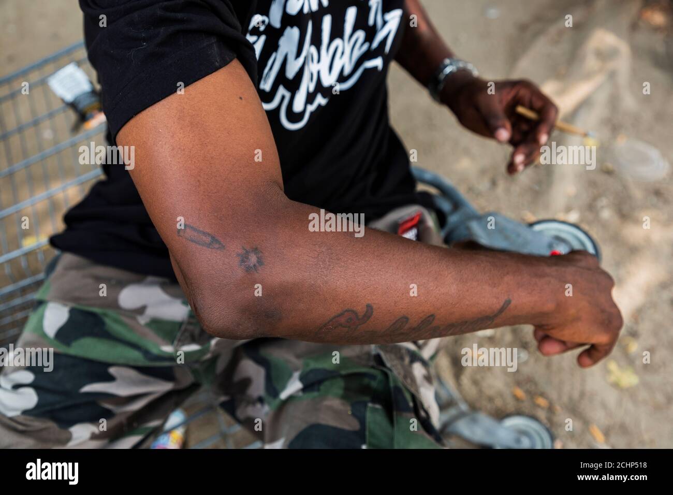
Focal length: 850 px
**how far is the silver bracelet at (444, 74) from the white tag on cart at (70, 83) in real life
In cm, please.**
45.7 cm

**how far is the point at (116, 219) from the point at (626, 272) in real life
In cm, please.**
85.1 cm

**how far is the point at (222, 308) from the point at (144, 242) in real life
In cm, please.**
22.7 cm

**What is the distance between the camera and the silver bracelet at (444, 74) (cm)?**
97.2 cm

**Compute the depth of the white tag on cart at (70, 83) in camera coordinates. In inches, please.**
41.0 in

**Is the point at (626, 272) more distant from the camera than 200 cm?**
no

